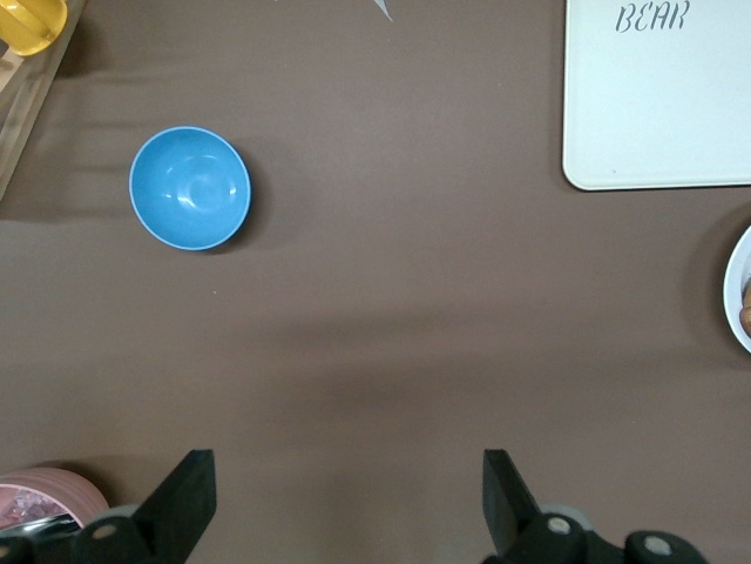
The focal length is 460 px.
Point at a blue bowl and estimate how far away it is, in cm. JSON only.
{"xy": [189, 176], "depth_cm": 53.7}
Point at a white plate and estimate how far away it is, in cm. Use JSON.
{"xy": [731, 290], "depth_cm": 54.0}
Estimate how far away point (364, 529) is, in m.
0.622
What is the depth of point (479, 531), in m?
0.621
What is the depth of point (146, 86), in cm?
53.5
